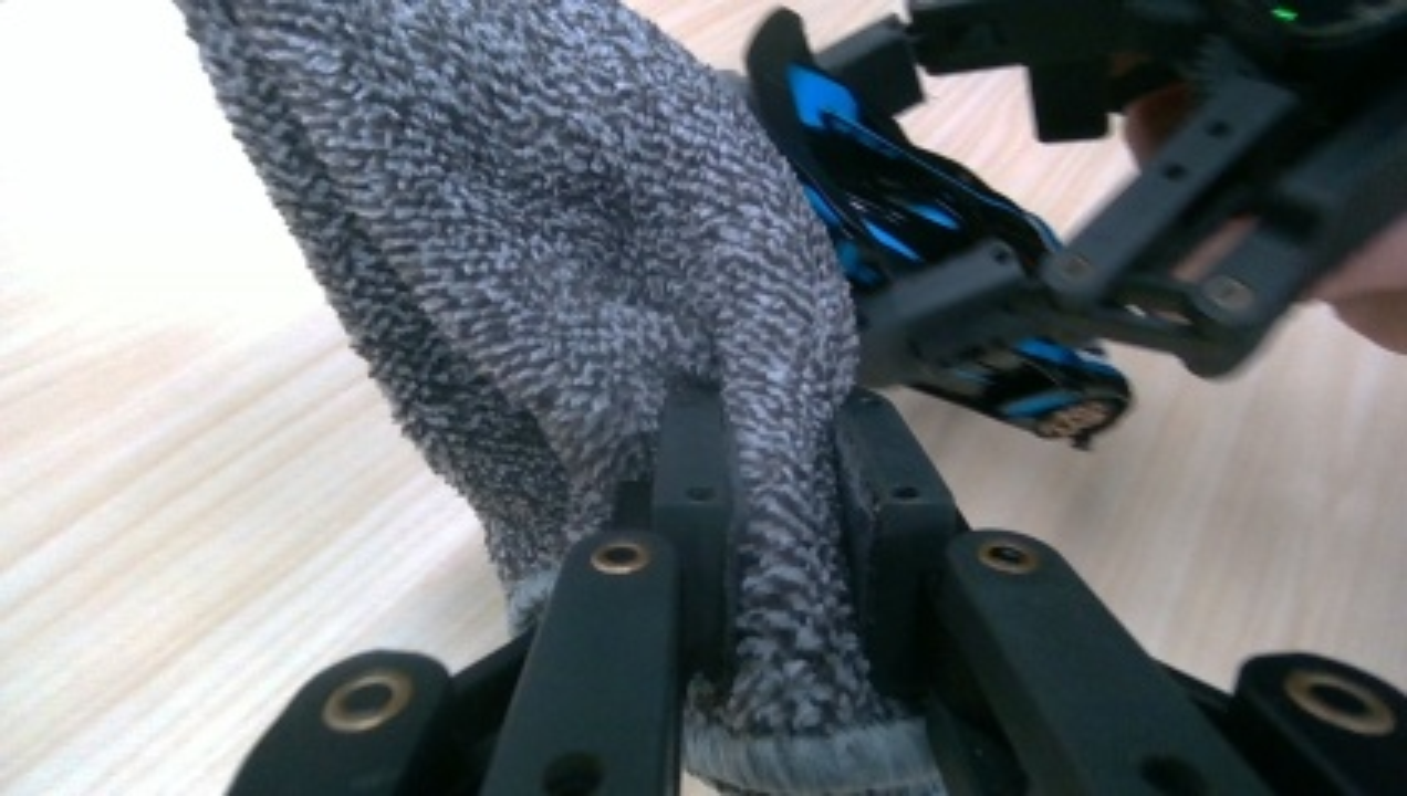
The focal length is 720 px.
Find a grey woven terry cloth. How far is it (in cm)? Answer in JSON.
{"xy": [535, 190], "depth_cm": 10.6}
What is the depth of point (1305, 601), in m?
0.25
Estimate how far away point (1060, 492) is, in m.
0.25
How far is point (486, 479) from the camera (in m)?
0.13
